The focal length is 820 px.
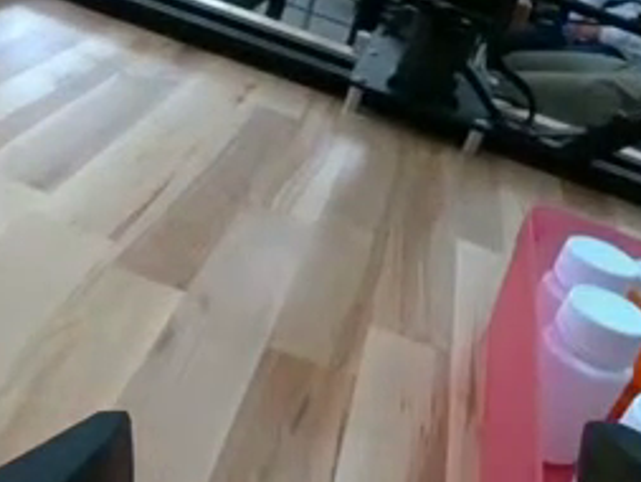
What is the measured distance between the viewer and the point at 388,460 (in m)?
0.326

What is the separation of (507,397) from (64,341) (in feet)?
0.596

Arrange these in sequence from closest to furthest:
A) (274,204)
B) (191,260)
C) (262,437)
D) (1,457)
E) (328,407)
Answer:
1. (1,457)
2. (262,437)
3. (328,407)
4. (191,260)
5. (274,204)

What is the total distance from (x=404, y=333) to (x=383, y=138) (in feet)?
0.939

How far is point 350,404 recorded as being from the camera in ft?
1.152

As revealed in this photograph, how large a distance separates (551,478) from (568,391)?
1.65 inches

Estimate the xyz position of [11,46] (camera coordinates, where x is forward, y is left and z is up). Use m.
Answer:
(0.593, 0.221, 0.137)

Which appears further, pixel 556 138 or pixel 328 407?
pixel 556 138

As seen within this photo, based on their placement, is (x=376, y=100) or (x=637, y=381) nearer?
(x=637, y=381)

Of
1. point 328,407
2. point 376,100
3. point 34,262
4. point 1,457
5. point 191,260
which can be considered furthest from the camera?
point 376,100

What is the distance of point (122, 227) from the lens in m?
0.422

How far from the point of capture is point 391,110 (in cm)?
72.1

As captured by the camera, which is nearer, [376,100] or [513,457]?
[513,457]

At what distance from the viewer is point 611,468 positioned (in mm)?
97

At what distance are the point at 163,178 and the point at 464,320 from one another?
192mm

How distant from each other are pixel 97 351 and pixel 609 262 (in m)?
0.232

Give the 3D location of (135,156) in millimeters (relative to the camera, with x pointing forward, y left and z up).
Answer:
(501, 112, 51)

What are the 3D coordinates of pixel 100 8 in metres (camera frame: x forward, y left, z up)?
(0.734, 0.194, 0.202)

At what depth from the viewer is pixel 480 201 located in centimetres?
61.4

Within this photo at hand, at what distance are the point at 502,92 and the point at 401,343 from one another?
41.6 cm

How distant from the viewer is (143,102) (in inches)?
22.78

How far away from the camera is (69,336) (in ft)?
1.090

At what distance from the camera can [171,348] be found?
345 mm
